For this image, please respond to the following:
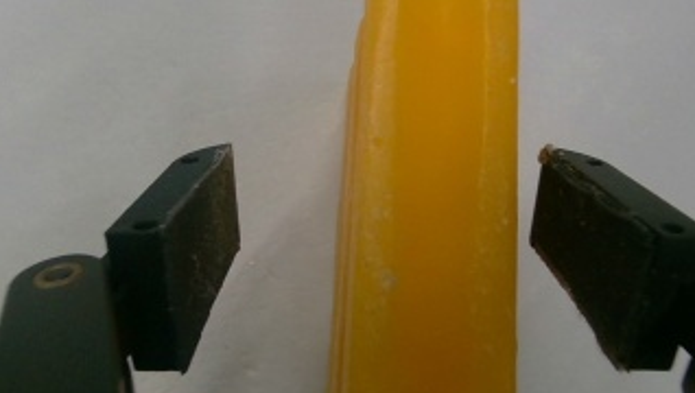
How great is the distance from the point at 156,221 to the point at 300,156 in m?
0.081

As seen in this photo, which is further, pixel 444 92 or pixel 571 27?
pixel 571 27

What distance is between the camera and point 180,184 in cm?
8.6

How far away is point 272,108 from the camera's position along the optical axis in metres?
0.154

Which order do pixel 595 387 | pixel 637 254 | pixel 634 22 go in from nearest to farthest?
pixel 637 254, pixel 595 387, pixel 634 22

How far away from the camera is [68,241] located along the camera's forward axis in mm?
144

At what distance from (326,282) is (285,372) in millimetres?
29

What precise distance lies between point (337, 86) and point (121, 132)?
70 mm

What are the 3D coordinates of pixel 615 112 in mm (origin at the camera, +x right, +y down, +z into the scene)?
(92, -29, 160)

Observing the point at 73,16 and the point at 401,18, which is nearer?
the point at 401,18

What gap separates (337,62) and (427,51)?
74 mm

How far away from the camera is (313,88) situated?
15.5 cm

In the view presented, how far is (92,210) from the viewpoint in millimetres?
145

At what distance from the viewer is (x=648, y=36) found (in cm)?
16.5

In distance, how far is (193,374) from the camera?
14.0 centimetres

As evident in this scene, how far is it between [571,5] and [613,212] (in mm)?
116

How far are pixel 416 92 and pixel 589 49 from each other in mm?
110

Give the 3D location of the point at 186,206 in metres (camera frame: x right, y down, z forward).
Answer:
(-0.027, 0.002, 0.081)

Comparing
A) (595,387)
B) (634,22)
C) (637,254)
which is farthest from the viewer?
(634,22)

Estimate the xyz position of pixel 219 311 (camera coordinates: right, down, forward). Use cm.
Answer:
(-3.8, 3.4, 14.4)

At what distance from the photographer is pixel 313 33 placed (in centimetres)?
15.8

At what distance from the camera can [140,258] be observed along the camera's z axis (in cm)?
7.2

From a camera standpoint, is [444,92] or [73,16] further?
[73,16]
